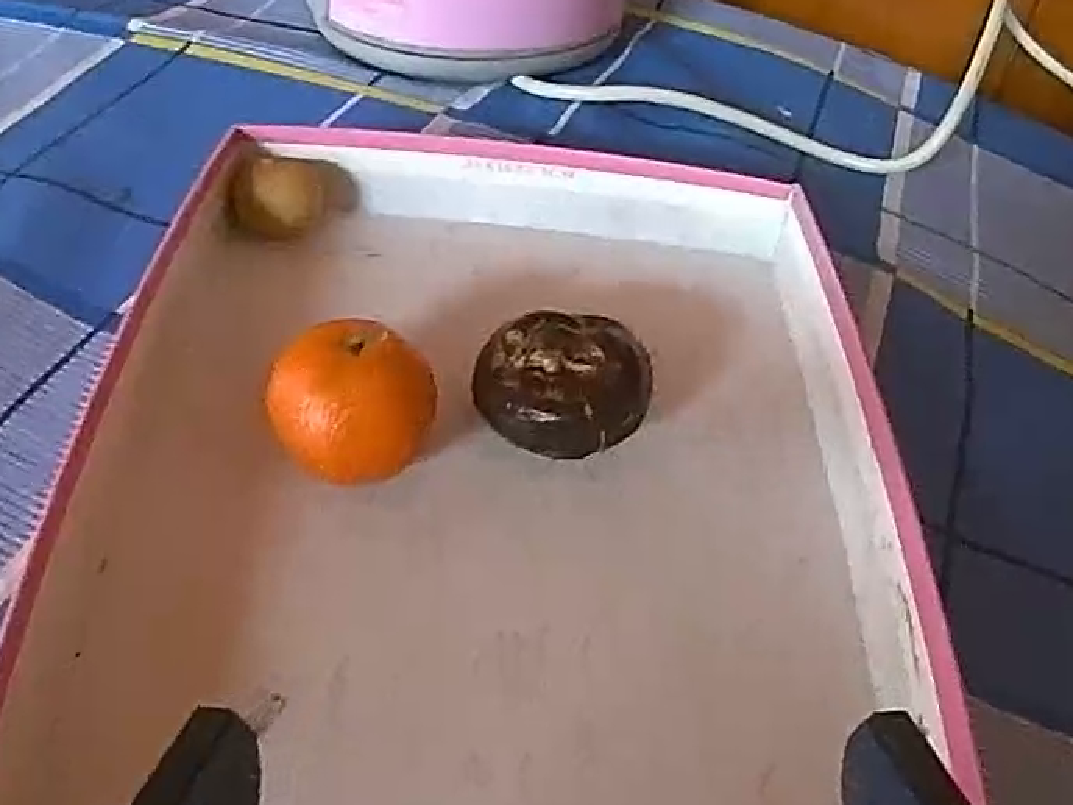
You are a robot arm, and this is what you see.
Q1. Hey, how wide's the dark brown fruit @ (559, 384), in mm?
A1. about 44 mm

Q2. I want the one farther from the camera, the small brown fruit @ (273, 194) or the dark brown fruit @ (559, 384).
A2. the small brown fruit

Q3. What's the length of the vector from the dark brown fruit @ (559, 384) to the small brown fruit @ (273, 194), in mm?
A3. about 114 mm

